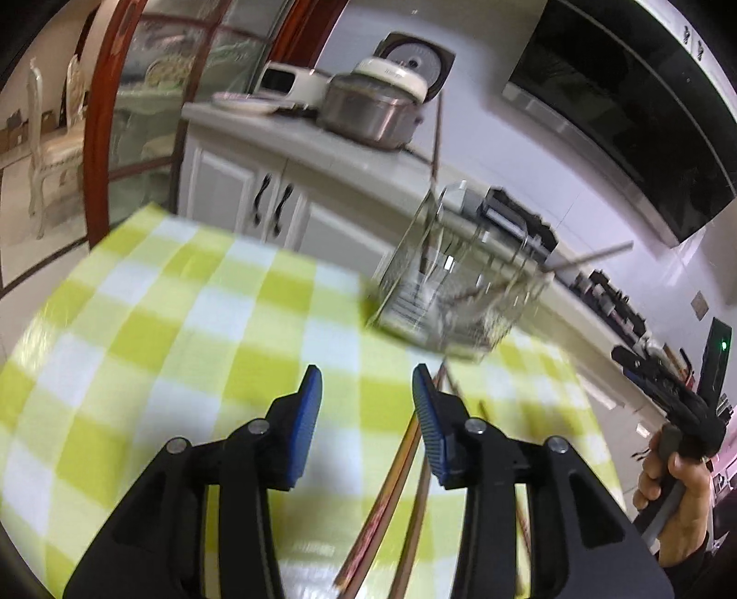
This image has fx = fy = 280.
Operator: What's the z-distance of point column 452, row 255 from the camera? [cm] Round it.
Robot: I'd say 25 cm.
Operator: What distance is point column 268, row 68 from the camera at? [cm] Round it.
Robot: Roughly 61 cm.
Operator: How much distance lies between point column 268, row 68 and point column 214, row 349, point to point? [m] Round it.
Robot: Estimated: 0.87 m.
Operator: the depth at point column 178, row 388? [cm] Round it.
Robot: Approximately 18 cm.
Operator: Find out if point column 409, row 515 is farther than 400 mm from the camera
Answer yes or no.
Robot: No
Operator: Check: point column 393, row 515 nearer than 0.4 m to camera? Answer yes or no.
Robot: Yes
